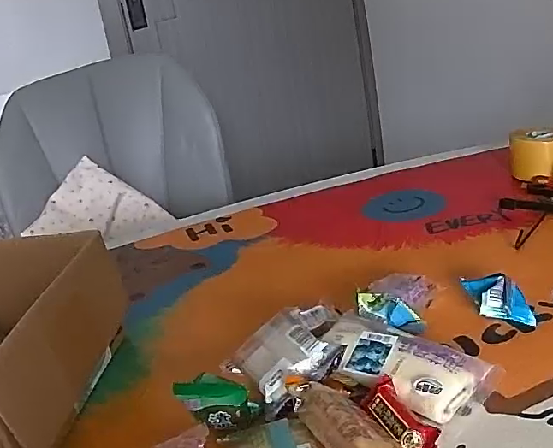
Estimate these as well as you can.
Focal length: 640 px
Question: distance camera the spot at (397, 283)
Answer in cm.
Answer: It's 49.7 cm away.

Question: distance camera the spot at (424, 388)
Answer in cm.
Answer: It's 37.9 cm away.

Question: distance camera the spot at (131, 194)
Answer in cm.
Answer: It's 126.1 cm away.

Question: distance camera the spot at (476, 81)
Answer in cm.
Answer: It's 157.4 cm away.

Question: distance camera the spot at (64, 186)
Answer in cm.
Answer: It's 123.3 cm away.

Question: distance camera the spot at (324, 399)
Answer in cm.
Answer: It's 36.5 cm away.

